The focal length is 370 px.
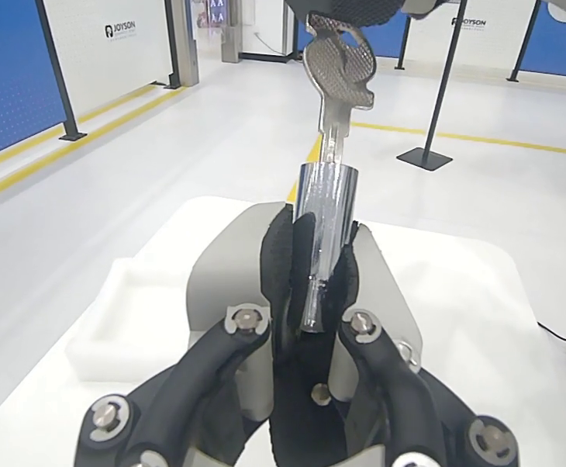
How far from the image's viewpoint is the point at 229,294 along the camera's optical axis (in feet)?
0.267

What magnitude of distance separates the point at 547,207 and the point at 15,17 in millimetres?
3198

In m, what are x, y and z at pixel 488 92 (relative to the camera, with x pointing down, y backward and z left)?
(-1.531, -3.966, -2.232)

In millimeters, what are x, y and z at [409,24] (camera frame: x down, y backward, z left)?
(-2601, -4547, -1578)

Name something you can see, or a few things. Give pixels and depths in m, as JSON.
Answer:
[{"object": "tabletop", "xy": [491, 315], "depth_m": 0.508}, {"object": "key", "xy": [340, 70], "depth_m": 0.116}, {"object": "lock", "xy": [327, 199], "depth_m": 0.109}]

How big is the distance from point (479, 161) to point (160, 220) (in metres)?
2.107

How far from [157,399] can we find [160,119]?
10.712ft

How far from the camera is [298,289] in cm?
10.5

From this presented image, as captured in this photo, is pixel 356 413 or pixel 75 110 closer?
pixel 356 413

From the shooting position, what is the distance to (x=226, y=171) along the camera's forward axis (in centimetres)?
224.3

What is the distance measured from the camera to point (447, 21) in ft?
14.391

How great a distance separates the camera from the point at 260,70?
452.3cm

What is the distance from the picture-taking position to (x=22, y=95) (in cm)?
219.4

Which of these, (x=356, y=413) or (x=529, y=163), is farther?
(x=529, y=163)

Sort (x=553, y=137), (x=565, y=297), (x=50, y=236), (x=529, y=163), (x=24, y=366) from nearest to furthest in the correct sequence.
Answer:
1. (x=24, y=366)
2. (x=565, y=297)
3. (x=50, y=236)
4. (x=529, y=163)
5. (x=553, y=137)

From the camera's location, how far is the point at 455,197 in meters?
2.123

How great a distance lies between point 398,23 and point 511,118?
212.5 centimetres

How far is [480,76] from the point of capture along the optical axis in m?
4.604
